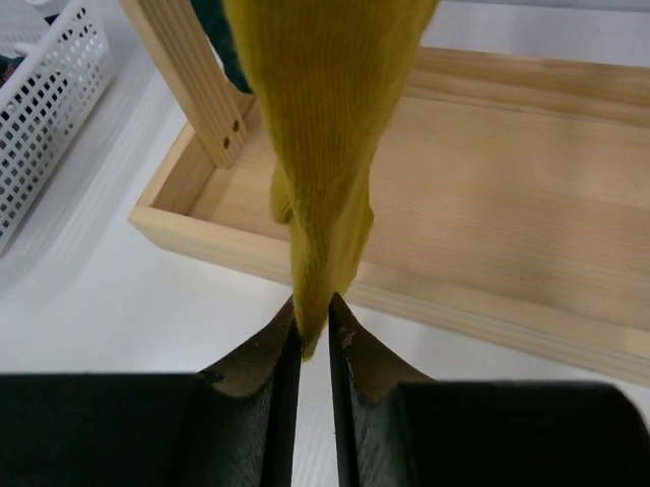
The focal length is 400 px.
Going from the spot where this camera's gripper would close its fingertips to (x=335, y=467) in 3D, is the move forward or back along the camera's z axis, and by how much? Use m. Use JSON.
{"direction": "forward", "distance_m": 0.109}

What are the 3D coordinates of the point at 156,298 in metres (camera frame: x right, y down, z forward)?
(-0.142, 0.044, 0.336)

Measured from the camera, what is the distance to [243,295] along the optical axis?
32.5 cm

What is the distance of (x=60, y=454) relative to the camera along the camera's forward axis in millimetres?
30

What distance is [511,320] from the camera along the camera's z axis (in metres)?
0.237

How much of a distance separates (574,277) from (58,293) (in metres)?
0.427

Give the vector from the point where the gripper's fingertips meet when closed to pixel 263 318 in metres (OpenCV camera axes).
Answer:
(-0.045, 0.036, 0.165)

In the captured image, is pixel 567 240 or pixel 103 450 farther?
pixel 567 240

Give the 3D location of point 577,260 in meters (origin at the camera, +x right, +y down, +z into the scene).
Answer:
(0.188, 0.010, 0.293)

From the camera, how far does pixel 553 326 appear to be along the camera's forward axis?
232mm

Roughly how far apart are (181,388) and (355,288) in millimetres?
244

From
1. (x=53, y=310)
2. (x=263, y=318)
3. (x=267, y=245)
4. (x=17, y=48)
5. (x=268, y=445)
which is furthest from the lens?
(x=17, y=48)

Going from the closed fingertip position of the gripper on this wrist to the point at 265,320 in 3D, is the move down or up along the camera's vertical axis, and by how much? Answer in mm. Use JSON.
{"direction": "down", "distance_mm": 37}

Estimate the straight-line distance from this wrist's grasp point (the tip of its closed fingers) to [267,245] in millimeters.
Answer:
142

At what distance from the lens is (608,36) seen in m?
0.402

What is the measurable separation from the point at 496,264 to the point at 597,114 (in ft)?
0.565

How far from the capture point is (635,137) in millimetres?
334

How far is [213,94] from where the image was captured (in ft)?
1.087

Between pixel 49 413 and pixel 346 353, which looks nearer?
pixel 49 413

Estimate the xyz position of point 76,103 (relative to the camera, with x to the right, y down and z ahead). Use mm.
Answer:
(-267, -154, 423)

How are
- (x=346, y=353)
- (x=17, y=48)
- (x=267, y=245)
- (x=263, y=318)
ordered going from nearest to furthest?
(x=346, y=353), (x=267, y=245), (x=263, y=318), (x=17, y=48)

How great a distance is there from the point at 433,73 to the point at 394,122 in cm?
5.5

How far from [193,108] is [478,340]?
0.281m

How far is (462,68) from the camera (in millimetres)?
350

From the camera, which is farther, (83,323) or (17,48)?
(17,48)

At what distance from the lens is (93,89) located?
44.8cm

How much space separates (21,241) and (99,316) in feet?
0.441
